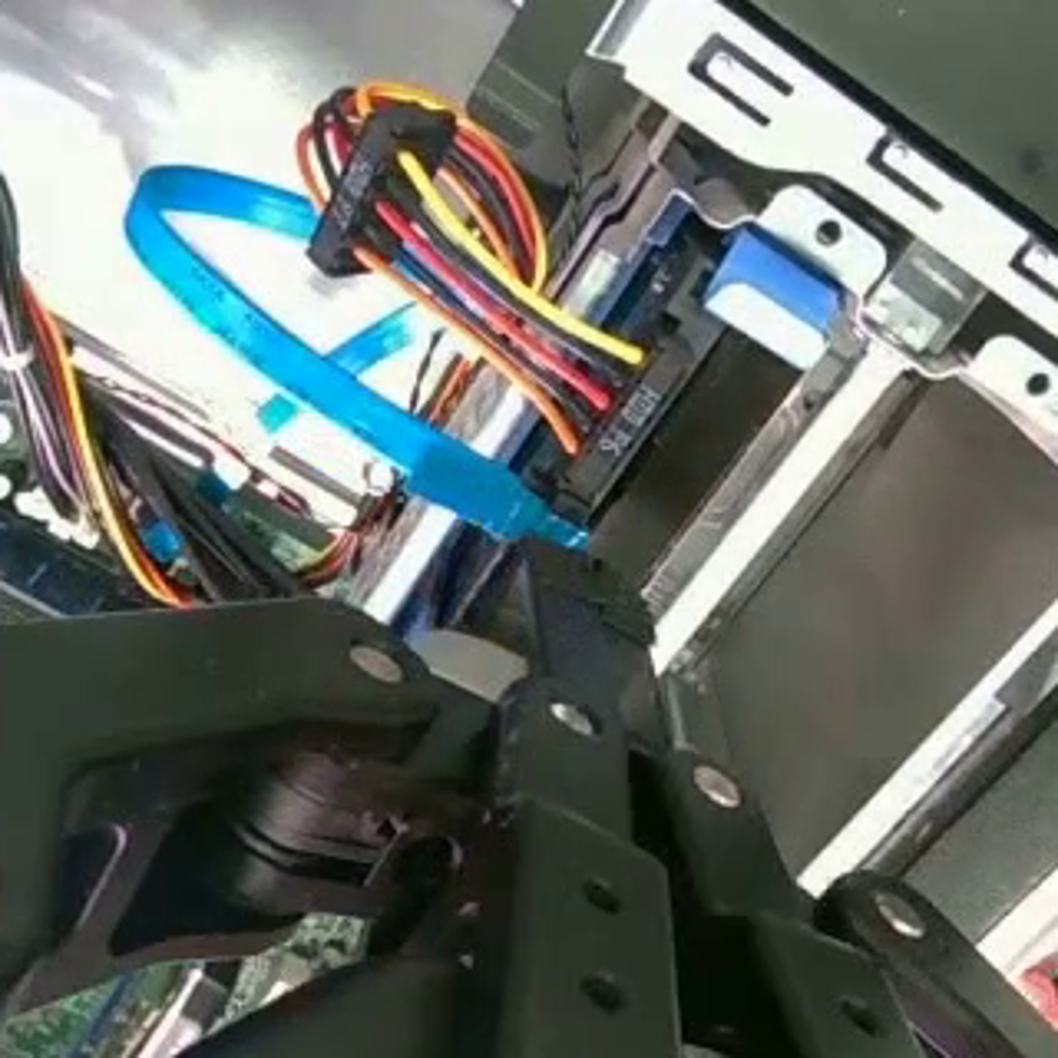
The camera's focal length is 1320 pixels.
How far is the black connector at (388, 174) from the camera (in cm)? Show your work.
True span: about 2.5 cm
Opposite edges: (337, 276), (422, 108)
Apparent span = sqrt((422 - 337)^2 + (276 - 108)^2) = 188 px
Distance = focal length * true span / apparent span = 1320 * 2.5 / 188 = 17.6 cm
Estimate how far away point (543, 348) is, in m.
0.18
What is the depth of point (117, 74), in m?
0.31
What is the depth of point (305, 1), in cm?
30.0
